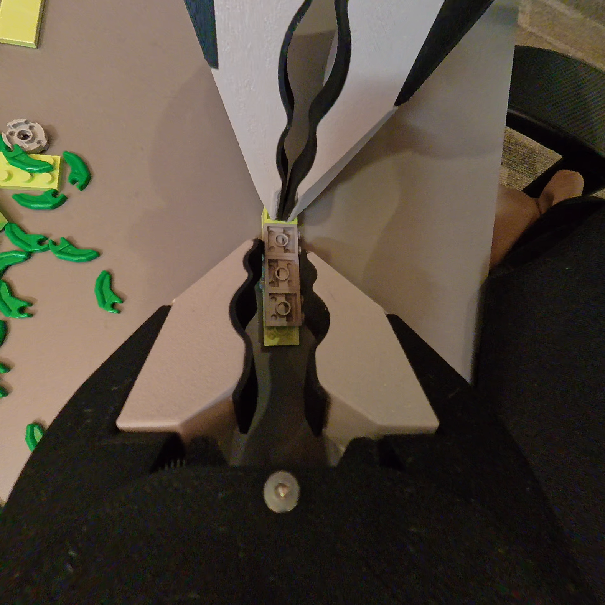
Depth reading at the point at (446, 151)?
A. 19.1 centimetres B. 10.0 centimetres
A. 19.1 centimetres

Let me know the depth of the point at (455, 241).
A. 5.1 centimetres B. 11.9 centimetres C. 18.2 centimetres D. 7.8 centimetres
C. 18.2 centimetres

the point at (370, 434) further from lens than the point at (305, 241)
A. Yes B. No
B. No

What distance is the point at (384, 335) from the camera at?
A. 16.7 centimetres B. 8.9 centimetres C. 4.7 centimetres
B. 8.9 centimetres

How far is the point at (502, 236) from me, looking through this camera?
A. 23.8 centimetres B. 45.3 centimetres
A. 23.8 centimetres

Not the pixel distance, the real one: how far is the point at (502, 236) from the point at (370, 434)?
A. 6.6 centimetres B. 43.4 centimetres C. 23.2 centimetres D. 12.4 centimetres
C. 23.2 centimetres

Camera-to-point at (580, 510) range?
A. 13.2 centimetres B. 9.3 centimetres
A. 13.2 centimetres

The point at (455, 241) to the point at (446, 151), how far?
A. 12.5 centimetres B. 5.9 centimetres
B. 5.9 centimetres

